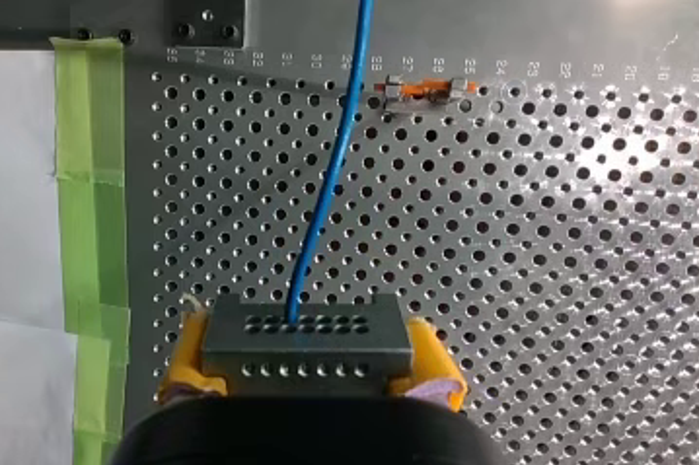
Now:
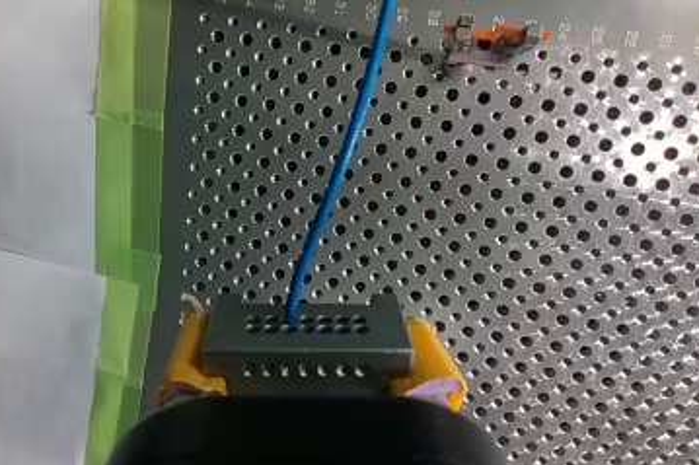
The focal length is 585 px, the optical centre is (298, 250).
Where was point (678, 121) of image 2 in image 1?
[618, 144]
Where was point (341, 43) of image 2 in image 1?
[291, 92]
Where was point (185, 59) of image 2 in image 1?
[141, 117]
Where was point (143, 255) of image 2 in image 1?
[112, 310]
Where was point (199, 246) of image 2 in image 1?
[168, 296]
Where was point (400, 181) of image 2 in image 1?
[359, 220]
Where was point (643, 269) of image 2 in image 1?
[601, 288]
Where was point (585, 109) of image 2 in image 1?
[528, 139]
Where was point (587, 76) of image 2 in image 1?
[527, 108]
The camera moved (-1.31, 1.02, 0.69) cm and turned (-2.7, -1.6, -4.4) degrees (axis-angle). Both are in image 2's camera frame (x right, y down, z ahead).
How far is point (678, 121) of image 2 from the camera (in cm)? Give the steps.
In image 1: (618, 144)
Lens distortion: small
Without the rotation = (618, 144) rotated by (2.7, 1.6, 4.4) degrees = (651, 140)
Disparity in x = 651 - 678 = -27 px
Pixels from centre = 651 - 298 = 353 px
Depth = (focal length * move right - pixels from centre * move ahead) / disparity = (585 * (-1.31) - 353 * 0.69) / (-27) = (-766.35 - 243.57) / (-27) = -1009.92 / (-27) = 37.4 cm
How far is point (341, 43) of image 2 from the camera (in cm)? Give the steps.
In image 1: (291, 92)
Lens distortion: small
Without the rotation = (291, 92) rotated by (2.7, 1.6, 4.4) degrees = (321, 63)
Disparity in x = 321 - 341 = -20 px
Pixels from centre = 321 - 298 = 23 px
Depth = (focal length * move right - pixels from centre * move ahead) / disparity = (585 * (-1.31) - 23 * 0.69) / (-20) = (-766.35 - 15.87) / (-20) = -782.22 / (-20) = 39.1 cm
